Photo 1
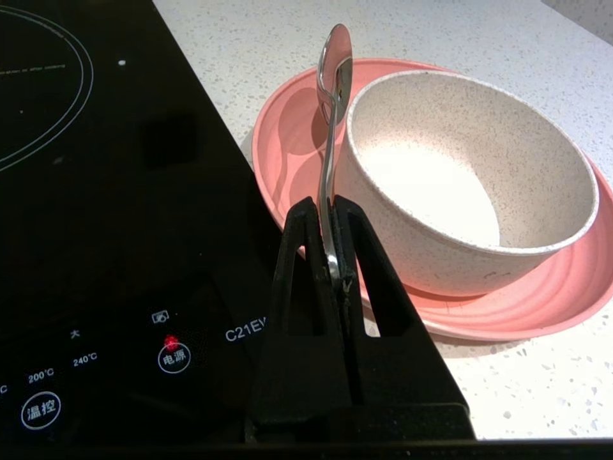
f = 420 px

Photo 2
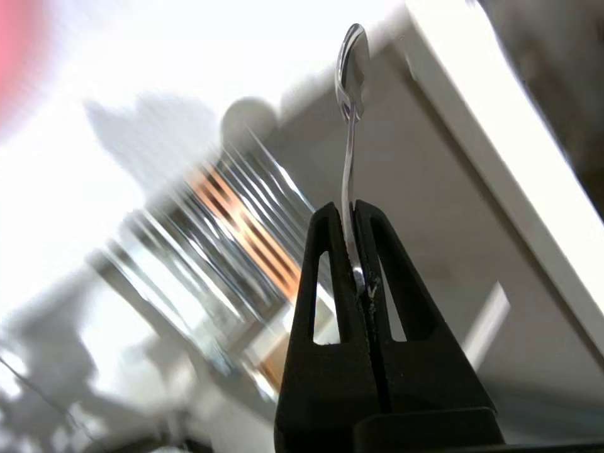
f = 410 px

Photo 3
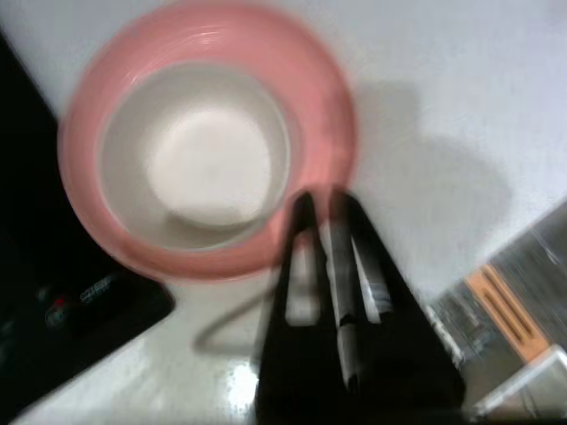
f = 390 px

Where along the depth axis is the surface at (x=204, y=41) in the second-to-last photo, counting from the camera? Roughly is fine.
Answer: The surface at (x=204, y=41) in the second-to-last photo sits about 12 inches away.
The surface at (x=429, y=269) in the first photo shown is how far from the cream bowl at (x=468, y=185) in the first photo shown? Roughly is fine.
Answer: Around 4 inches.
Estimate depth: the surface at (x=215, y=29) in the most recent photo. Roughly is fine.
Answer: The camera is 11 inches from the surface at (x=215, y=29) in the most recent photo.
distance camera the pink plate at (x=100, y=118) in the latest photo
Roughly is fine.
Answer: Its depth is about 11 inches.
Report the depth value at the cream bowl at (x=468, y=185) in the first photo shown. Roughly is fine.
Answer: The cream bowl at (x=468, y=185) in the first photo shown sits about 10 inches away.
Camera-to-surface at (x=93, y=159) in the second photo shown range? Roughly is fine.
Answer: Estimated at 11 inches.
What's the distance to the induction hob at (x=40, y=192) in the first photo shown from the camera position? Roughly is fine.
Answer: 8 inches from the camera.
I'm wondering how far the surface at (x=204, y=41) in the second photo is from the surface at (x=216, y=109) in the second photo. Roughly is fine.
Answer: It's about 2 inches.
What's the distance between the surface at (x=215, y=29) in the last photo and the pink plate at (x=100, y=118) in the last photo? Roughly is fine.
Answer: The distance is about 4 inches.
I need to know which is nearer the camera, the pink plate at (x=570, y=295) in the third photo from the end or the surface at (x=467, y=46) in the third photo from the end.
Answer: Going with the pink plate at (x=570, y=295) in the third photo from the end.
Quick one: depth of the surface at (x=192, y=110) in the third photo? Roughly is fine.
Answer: 11 inches from the camera.
